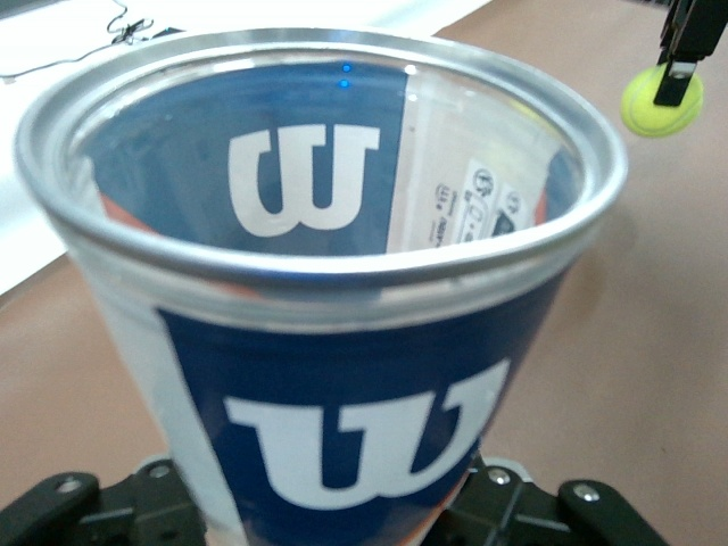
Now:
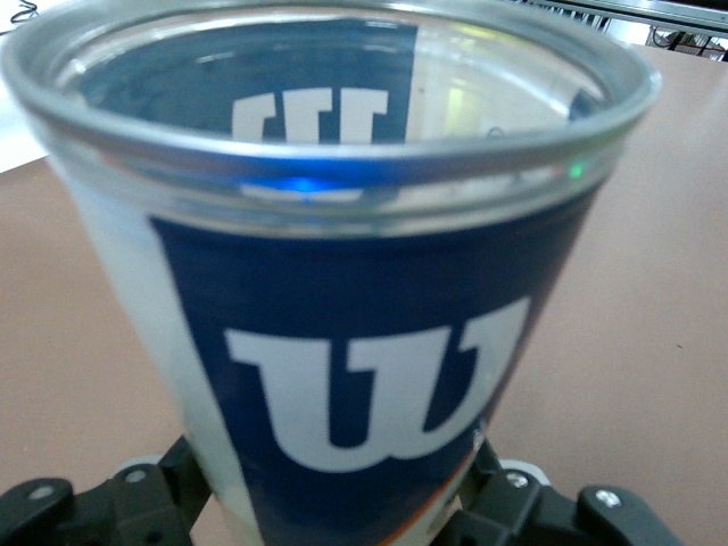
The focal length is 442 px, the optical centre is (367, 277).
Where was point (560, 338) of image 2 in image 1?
[551, 427]
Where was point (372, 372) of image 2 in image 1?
moved
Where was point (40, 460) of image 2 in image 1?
hidden
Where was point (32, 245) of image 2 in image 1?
hidden
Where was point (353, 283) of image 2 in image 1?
moved
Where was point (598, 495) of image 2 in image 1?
on the gripper
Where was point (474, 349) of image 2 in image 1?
on the gripper
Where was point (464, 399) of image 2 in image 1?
on the gripper
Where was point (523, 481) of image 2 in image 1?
on the gripper
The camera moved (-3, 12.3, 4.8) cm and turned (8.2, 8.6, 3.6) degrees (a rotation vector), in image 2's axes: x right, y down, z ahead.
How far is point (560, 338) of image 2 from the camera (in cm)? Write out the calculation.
In image 1: (551, 427)
Lens distortion: small
Without the rotation = (551, 427) rotated by (-8.2, -8.6, -3.6) degrees = (496, 481)
Shift in y = 481 - 338 = 143 px
Pixels from centre = 481 - 277 = 204 px
Depth = (focal length * move down - pixels from centre * move ahead) / shift = (442 * 12.3 - 204 * 4.8) / 143 = (5436.6 - 979.2) / 143 = 4457.4 / 143 = 31.2 cm
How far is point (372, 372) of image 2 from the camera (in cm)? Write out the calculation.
In image 1: it moved, so can't triangulate
Depth ~ 8.4 cm
